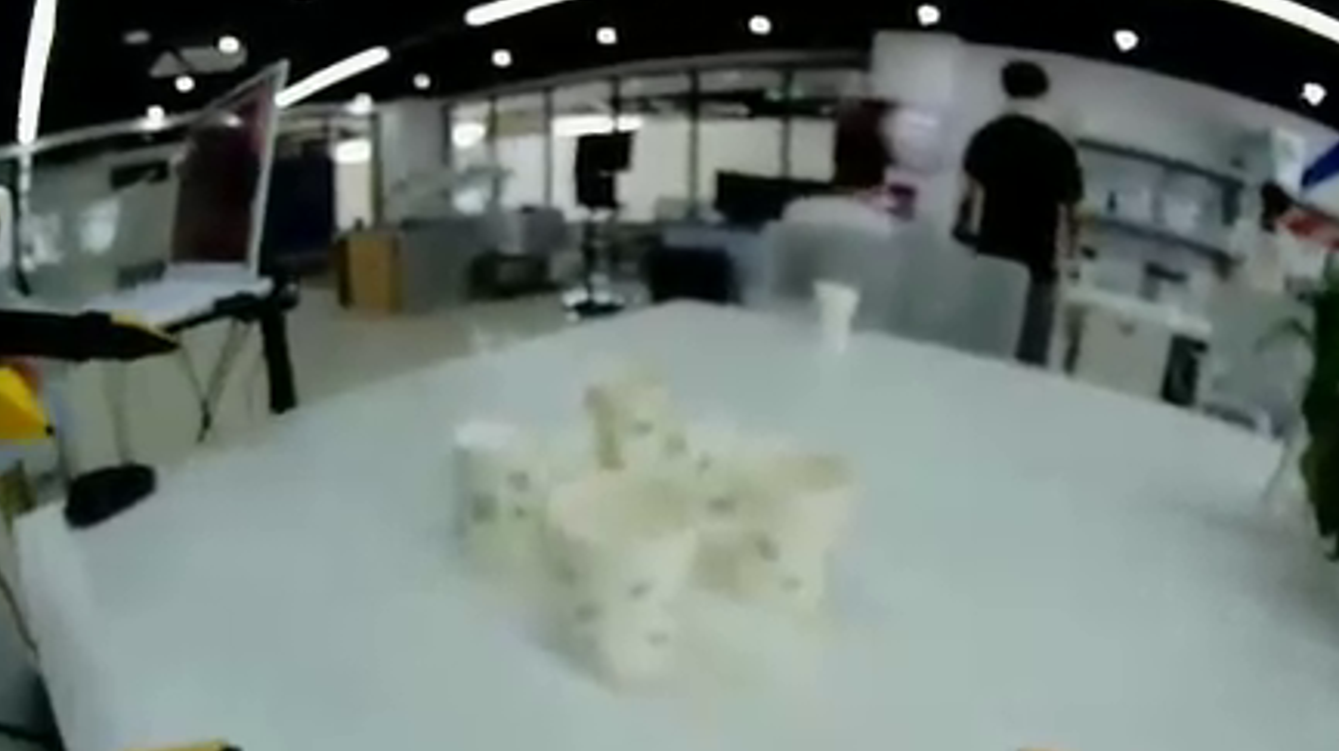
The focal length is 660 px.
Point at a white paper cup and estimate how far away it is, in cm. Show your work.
Pixel: (502, 465)
Endpoints: (459, 494), (545, 494)
Span in pixels = 545 - 459 = 86 px
Real span ≈ 5.1 cm
Depth = focal length × real span / span in pixels = 660 × 5.1 / 86 = 39.1 cm
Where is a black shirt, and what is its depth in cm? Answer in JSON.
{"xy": [1025, 168], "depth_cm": 185.9}
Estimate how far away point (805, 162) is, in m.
4.867
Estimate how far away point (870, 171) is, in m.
2.668
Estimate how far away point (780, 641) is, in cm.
33.8
